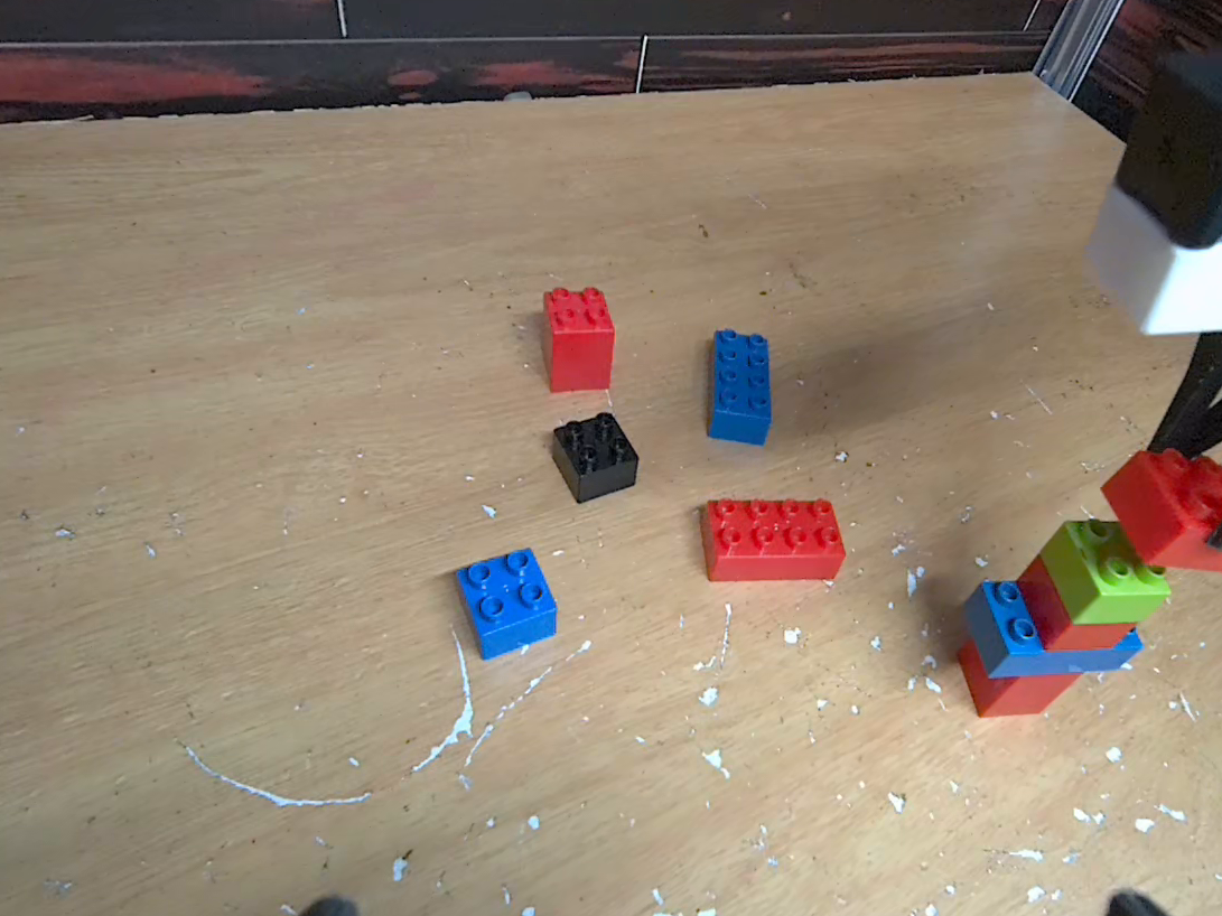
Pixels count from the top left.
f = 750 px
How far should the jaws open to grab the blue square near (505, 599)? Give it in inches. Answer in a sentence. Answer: The breadth of the blue square near (505, 599) is about 1.3in.
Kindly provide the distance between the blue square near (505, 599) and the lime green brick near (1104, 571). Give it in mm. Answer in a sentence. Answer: The distance from the blue square near (505, 599) to the lime green brick near (1104, 571) is 227mm.
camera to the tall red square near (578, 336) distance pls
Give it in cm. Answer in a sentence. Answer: Along the camera's viewing axis, the tall red square near (578, 336) is 38.1cm out.
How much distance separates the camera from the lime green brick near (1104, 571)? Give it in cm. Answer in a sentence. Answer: The lime green brick near (1104, 571) is at a depth of 27.2cm.
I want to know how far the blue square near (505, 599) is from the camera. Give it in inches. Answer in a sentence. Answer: From the lens, the blue square near (505, 599) is about 11.9in away.
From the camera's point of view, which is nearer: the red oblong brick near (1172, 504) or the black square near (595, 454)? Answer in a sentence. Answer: Between the red oblong brick near (1172, 504) and the black square near (595, 454), the lens is nearest to the red oblong brick.
